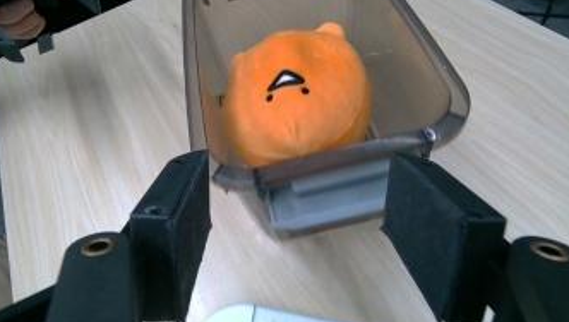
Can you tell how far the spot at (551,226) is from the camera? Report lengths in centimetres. Maybe 30.0 cm.
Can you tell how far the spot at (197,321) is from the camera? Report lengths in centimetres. Maybe 28.7 cm.
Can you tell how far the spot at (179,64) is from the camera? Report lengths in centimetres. Maybe 46.7 cm.
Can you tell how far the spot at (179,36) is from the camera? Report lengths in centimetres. Maybe 50.1 cm.
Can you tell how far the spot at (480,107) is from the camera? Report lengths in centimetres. Maybe 37.5 cm.
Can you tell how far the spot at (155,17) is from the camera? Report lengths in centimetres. Maybe 53.6 cm.
